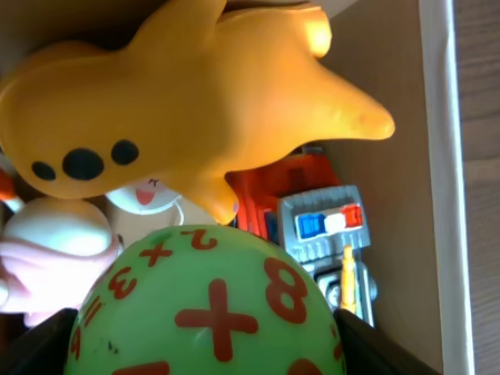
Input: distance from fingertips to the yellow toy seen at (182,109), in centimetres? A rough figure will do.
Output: 8
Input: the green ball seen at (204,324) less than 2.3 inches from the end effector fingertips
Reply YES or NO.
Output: YES.
